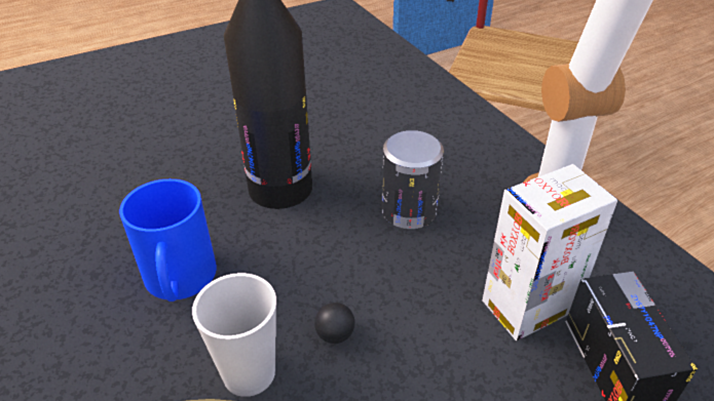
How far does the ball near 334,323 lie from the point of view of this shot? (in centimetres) 63.5 centimeters
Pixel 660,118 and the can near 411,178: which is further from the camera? pixel 660,118
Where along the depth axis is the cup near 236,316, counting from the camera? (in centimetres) 61.7 centimeters
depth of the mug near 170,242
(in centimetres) 65.0 centimeters
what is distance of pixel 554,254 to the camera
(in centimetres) 58.1 centimeters
